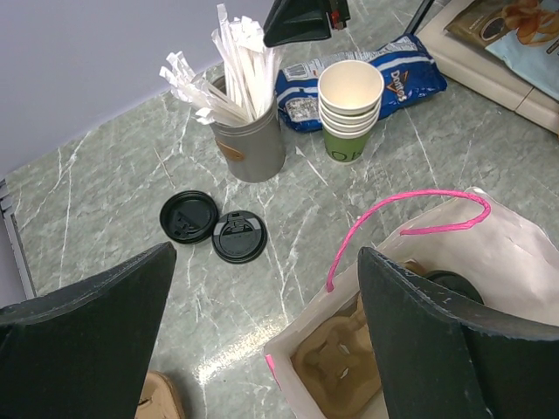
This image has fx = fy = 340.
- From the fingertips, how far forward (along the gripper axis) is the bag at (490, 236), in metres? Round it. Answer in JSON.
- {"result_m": 0.09}
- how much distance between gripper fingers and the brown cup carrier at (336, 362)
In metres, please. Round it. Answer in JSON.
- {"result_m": 0.35}
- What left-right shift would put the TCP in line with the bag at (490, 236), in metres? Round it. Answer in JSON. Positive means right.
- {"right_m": 0.19}
